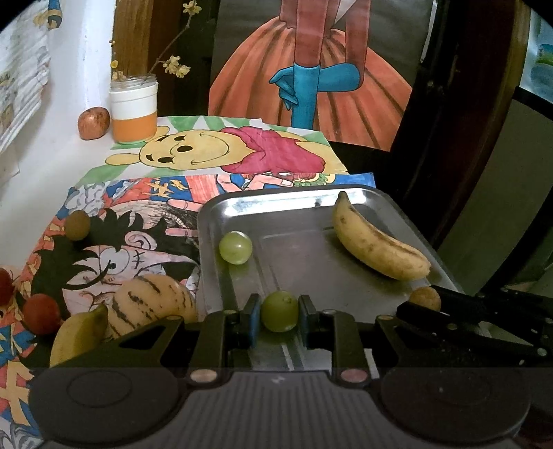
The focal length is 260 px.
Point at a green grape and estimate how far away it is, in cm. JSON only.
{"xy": [236, 247], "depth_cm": 19.0}
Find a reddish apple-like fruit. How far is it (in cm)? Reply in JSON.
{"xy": [93, 123], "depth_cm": 33.2}
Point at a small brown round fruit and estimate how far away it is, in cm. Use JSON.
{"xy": [77, 225], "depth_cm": 17.8}
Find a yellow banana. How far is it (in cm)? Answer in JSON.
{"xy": [375, 242], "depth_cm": 19.9}
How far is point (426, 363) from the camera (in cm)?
5.8
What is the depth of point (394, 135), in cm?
75.5
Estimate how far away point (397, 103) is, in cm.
67.1
